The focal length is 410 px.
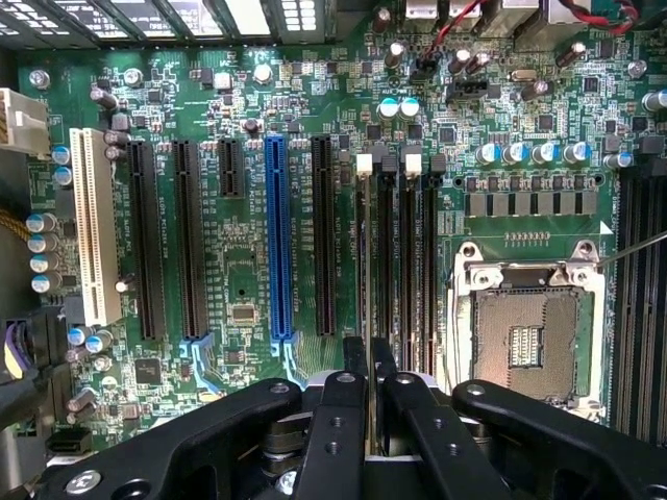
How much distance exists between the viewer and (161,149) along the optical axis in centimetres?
18.7

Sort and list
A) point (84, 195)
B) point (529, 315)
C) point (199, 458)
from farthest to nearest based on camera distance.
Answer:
point (529, 315)
point (84, 195)
point (199, 458)

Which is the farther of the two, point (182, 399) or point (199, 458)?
point (182, 399)

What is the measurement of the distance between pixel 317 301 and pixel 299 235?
3.2cm

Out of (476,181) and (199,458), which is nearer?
(199,458)

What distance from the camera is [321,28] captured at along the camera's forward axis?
17.0 centimetres

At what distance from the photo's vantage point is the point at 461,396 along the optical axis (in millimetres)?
106

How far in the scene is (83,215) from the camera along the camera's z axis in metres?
0.17

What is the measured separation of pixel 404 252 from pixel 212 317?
0.10 metres

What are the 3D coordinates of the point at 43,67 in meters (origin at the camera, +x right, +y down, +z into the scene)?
(-0.130, -0.084, 0.183)

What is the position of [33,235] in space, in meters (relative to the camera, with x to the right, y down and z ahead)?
(-0.134, -0.008, 0.182)

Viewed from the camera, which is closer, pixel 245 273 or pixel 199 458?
pixel 199 458

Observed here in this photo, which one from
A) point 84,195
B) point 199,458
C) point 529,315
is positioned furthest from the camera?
point 529,315

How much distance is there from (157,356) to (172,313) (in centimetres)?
2.3

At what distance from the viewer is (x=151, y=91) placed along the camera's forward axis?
7.26 inches

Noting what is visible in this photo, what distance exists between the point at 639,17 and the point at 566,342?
0.494 feet

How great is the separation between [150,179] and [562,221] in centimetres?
19.2

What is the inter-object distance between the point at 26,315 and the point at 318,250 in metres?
0.13

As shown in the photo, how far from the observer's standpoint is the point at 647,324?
7.74 inches

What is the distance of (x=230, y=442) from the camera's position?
0.308 ft

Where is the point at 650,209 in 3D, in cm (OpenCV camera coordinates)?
(14.9, -2.1, 18.9)

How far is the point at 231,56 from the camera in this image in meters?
0.18

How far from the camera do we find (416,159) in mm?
170
